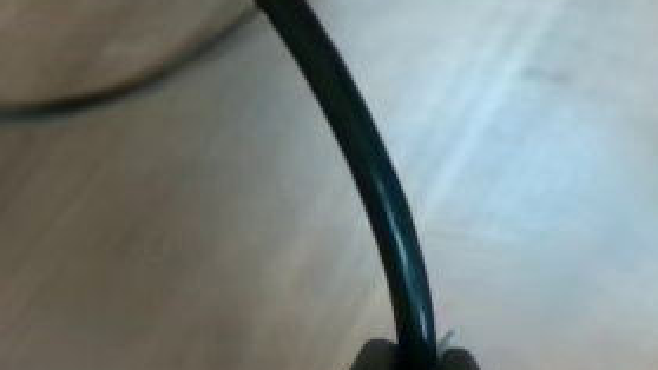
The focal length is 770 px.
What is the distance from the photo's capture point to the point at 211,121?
9.50 inches

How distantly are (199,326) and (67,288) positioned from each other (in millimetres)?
44

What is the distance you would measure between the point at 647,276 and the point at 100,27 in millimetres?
230

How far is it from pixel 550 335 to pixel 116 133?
18.7 centimetres

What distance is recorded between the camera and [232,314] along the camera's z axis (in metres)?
0.273

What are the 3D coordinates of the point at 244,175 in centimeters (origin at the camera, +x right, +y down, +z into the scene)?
(-2.6, -0.4, 25.2)

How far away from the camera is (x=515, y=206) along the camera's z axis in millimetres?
280

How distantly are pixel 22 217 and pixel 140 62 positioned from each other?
0.059 metres

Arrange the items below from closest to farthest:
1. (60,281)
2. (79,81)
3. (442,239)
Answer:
1. (79,81)
2. (60,281)
3. (442,239)

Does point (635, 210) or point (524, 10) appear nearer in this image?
point (524, 10)

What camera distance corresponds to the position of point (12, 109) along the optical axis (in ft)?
0.746

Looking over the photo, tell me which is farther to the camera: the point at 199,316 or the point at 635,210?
the point at 635,210

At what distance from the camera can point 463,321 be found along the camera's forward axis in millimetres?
297

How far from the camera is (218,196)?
9.95 inches

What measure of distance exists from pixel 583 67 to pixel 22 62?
0.178 m

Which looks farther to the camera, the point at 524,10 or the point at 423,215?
the point at 423,215

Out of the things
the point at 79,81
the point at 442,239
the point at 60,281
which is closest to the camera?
the point at 79,81

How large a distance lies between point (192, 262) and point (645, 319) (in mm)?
190

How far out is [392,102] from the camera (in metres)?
0.251

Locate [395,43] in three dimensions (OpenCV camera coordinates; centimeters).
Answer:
(2.1, -4.5, 24.2)

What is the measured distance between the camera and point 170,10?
0.224 meters

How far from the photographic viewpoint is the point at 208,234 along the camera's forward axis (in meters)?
0.258

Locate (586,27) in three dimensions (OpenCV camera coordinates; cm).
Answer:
(8.9, -5.4, 25.3)
